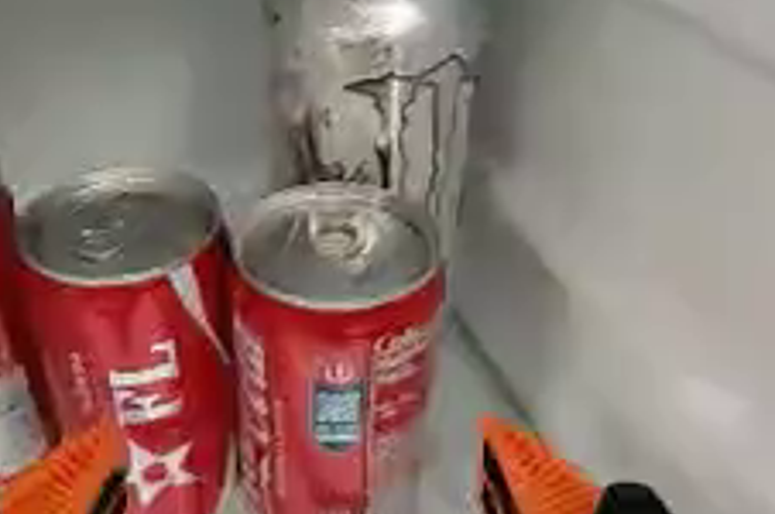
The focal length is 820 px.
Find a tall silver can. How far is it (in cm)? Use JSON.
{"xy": [375, 11], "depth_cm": 21.5}
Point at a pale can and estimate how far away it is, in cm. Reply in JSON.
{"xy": [337, 258], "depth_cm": 20.4}
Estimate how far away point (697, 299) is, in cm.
19.7
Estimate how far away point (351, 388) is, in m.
0.202
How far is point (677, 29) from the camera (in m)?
0.186
